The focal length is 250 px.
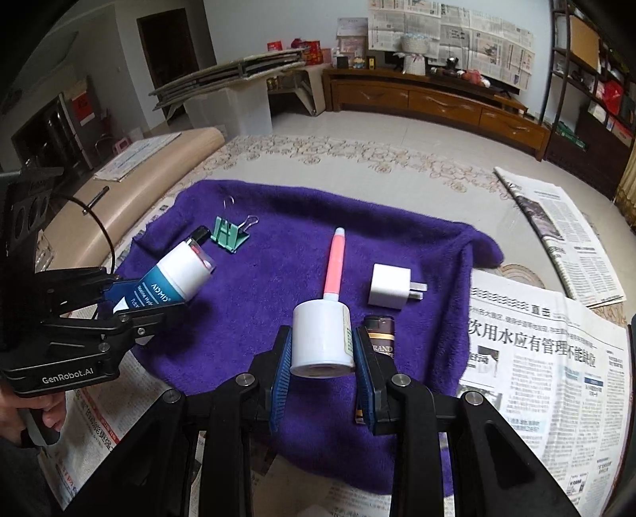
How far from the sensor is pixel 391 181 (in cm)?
30.0

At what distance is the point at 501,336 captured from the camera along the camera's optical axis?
0.162 m

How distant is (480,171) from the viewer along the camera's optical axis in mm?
315

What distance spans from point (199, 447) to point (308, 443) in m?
0.071

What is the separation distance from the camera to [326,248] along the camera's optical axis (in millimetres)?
229

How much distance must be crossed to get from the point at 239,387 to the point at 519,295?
243 mm

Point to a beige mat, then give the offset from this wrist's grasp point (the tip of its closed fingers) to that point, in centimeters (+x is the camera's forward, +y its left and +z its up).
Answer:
(131, 187), offset (18.6, 33.7, 18.4)

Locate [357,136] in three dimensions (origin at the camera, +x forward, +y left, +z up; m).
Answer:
(1.350, -0.220, 0.842)

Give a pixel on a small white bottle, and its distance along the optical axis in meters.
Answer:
[321,338], 0.099 meters

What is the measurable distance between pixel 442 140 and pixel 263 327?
163.9 centimetres

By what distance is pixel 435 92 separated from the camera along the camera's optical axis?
125.8cm

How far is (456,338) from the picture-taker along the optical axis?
137 millimetres

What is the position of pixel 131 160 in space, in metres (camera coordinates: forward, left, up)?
(0.409, 0.460, 0.268)

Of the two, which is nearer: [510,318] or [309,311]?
[309,311]

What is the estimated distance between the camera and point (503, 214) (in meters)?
0.251

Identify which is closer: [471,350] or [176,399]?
[176,399]

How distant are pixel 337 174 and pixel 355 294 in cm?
19.6

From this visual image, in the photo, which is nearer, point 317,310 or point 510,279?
point 317,310

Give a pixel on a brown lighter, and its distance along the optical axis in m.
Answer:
(381, 332), 0.165 m

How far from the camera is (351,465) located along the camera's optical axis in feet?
0.391
